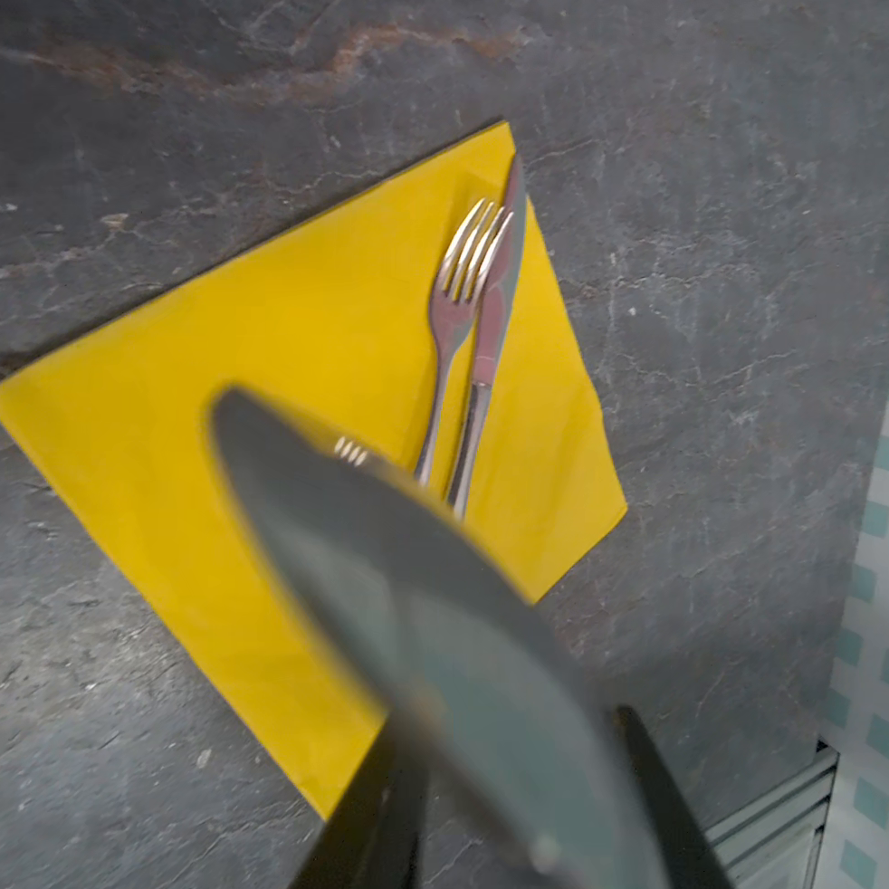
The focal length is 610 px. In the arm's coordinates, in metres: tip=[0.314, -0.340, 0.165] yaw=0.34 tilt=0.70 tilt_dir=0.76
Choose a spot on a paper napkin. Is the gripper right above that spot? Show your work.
Paper napkin: at (154, 454)
Going straight down, the gripper lands at: (236, 479)
Error right in the image ≈ -0.024 m
Error up in the image ≈ 0.014 m
Image right, in the arm's axes = (cos(yaw), sin(yaw)) = (cos(0.34), sin(0.34)) = (0.943, 0.333)
Image up, in the arm's axes = (-sin(yaw), cos(yaw)) = (-0.333, 0.943)
Move = error right × image right + error up × image up = -0.024 × (0.943, 0.333) + 0.014 × (-0.333, 0.943) = (-0.027, 0.005) m
New position = tip + move = (0.314, -0.340) + (-0.027, 0.005) = (0.287, -0.335) m
Distance to move = √((-0.027)² + 0.005²) = 0.027 m
Lined up (within 0.02 m)? 0.027 ≥ 0.02, so no
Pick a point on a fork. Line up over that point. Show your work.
Fork: at (450, 322)
Going straight down, the gripper lands at: (236, 479)
Error right in the image ≈ 0.087 m
Error up in the image ≈ 0.047 m
Image right, in the arm's axes = (cos(yaw), sin(yaw)) = (cos(0.34), sin(0.34)) = (0.943, 0.333)
Image up, in the arm's axes = (-sin(yaw), cos(yaw)) = (-0.333, 0.943)
Move = error right × image right + error up × image up = 0.087 × (0.943, 0.333) + 0.047 × (-0.333, 0.943) = (0.066, 0.073) m
New position = tip + move = (0.314, -0.340) + (0.066, 0.073) = (0.380, -0.267) m
Distance to move = √(0.066² + 0.073²) = 0.098 m
Lined up already (within 0.02 m)? 0.098 ≥ 0.02, so no
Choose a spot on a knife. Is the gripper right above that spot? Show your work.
Knife: at (498, 286)
Going straight down, the gripper lands at: (236, 479)
Error right in the image ≈ 0.111 m
Error up in the image ≈ 0.060 m
Image right, in the arm's axes = (cos(yaw), sin(yaw)) = (cos(0.34), sin(0.34)) = (0.943, 0.333)
Image up, in the arm's axes = (-sin(yaw), cos(yaw)) = (-0.333, 0.943)
Move = error right × image right + error up × image up = 0.111 × (0.943, 0.333) + 0.060 × (-0.333, 0.943) = (0.085, 0.094) m
New position = tip + move = (0.314, -0.340) + (0.085, 0.094) = (0.399, -0.246) m
Distance to move = √(0.085² + 0.094²) = 0.127 m
Lined up (within 0.02 m)? 0.127 ≥ 0.02, so no
